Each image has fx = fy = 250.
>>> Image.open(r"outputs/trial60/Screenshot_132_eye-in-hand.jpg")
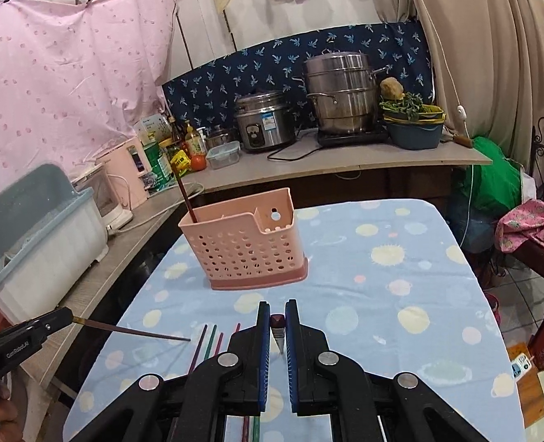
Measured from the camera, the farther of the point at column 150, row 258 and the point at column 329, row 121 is the point at column 329, row 121.
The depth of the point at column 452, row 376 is 20.4 cm.
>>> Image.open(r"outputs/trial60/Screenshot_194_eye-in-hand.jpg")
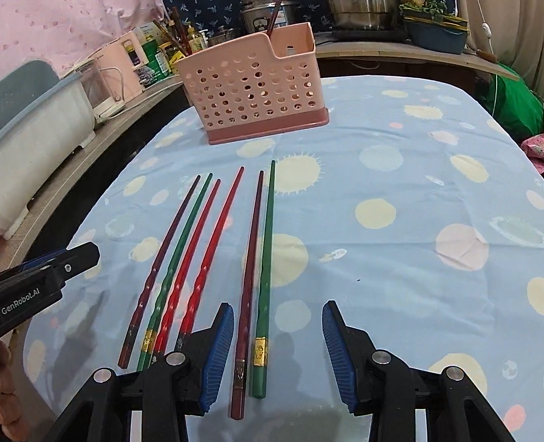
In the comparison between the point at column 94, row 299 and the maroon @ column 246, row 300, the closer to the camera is the maroon @ column 246, row 300.
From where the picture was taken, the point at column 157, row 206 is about 30.5 cm away.
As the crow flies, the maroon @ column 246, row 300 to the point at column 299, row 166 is 16.0 cm.
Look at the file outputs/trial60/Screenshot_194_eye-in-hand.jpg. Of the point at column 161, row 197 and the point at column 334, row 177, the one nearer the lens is the point at column 334, row 177.
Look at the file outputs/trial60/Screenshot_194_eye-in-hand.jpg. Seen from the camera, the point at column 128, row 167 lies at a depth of 43.6 cm.
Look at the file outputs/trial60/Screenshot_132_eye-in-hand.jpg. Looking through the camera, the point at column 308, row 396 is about 5.7 cm away.
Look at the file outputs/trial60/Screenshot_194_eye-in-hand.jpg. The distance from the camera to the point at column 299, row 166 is 27.7 cm.
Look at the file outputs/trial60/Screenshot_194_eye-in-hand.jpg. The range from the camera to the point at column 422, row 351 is 12.1 cm.
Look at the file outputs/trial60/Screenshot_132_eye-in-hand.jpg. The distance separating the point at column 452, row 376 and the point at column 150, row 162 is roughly 113.3 cm.
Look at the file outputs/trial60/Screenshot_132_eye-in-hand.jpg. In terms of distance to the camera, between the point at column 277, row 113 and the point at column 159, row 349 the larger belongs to the point at column 277, row 113.
